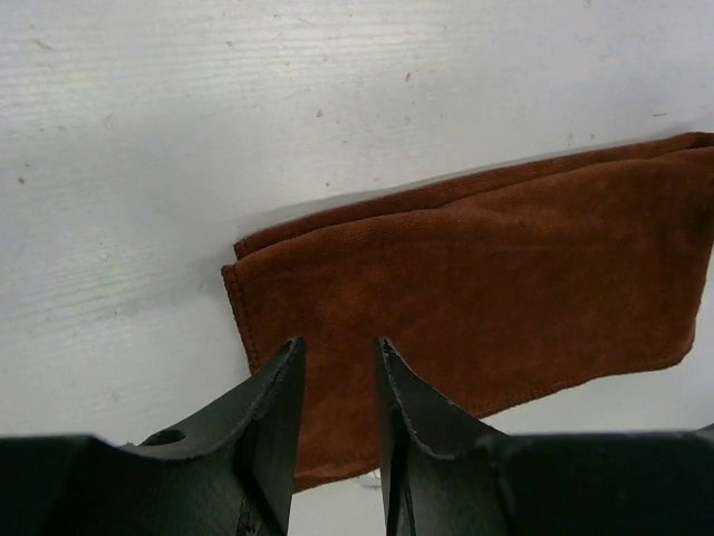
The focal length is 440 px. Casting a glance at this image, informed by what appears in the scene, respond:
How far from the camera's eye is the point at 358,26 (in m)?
0.184

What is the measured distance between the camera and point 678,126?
0.844 feet

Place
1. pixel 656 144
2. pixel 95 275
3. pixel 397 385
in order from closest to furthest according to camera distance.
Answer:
pixel 397 385 → pixel 95 275 → pixel 656 144

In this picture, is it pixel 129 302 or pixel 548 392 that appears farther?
pixel 548 392

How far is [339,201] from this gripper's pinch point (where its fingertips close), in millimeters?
82

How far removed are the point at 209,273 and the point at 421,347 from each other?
114 millimetres

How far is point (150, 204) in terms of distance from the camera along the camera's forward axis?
181mm

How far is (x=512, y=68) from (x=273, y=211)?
136mm

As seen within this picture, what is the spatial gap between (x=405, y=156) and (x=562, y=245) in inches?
4.01

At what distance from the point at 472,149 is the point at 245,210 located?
0.380 ft

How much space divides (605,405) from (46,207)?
0.368m

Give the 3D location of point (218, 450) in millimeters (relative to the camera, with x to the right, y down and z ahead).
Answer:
(-21, 25, 61)

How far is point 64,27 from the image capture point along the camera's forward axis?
0.505 ft

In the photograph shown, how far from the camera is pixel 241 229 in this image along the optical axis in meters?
0.197

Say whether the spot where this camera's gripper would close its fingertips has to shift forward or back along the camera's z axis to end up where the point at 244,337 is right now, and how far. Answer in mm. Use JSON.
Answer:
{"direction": "forward", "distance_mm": 56}

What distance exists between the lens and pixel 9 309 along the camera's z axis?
0.583 ft

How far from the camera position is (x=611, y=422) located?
33.5 cm

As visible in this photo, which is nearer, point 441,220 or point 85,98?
point 85,98

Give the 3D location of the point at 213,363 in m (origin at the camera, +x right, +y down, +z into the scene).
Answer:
(-0.074, 0.045, 0.214)

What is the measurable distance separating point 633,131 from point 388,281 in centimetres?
17.0

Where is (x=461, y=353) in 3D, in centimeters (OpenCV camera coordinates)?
(5.4, 4.6, 24.3)

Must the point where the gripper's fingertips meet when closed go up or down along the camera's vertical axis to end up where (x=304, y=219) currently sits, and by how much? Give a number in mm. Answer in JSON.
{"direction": "up", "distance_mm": 49}

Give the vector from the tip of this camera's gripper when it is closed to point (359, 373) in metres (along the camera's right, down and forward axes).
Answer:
(0.006, 0.029, 0.079)

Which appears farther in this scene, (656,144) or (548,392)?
(548,392)

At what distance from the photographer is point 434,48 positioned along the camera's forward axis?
0.197 meters

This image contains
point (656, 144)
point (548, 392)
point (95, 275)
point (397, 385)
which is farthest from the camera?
point (548, 392)

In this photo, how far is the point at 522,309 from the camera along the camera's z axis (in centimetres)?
24.6
